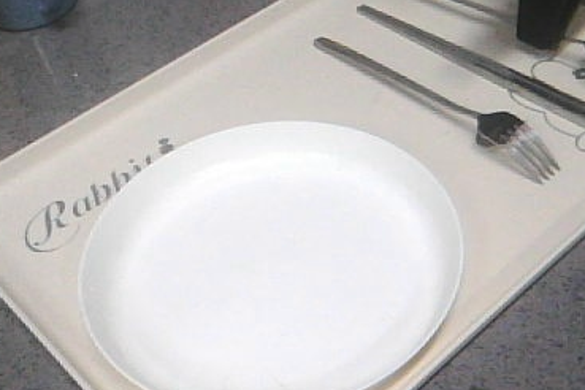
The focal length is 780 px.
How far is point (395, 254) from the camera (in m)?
0.386
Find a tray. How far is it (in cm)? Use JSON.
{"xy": [19, 221], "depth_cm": 42.5}
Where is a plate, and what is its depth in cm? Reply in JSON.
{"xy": [273, 267], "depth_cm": 38.8}
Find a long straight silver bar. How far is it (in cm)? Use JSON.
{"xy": [573, 108], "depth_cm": 44.9}
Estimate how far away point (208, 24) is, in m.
0.535
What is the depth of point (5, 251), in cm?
41.1
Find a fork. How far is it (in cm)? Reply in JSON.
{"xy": [501, 132], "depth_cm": 42.9}
